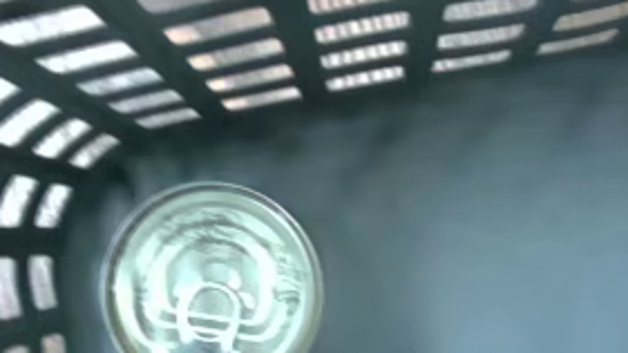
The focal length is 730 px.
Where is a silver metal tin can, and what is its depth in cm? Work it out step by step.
Pixel: (208, 266)
Edges: (101, 293), (320, 293)
Size in the image = 320 - 101 = 219 px
Actual size ≈ 7.8 cm
Distance = focal length * actual size / size in the image = 730 * 7.8 / 219 = 26.0 cm
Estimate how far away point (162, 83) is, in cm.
23.0
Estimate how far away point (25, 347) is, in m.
0.255
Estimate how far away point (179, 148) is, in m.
0.279
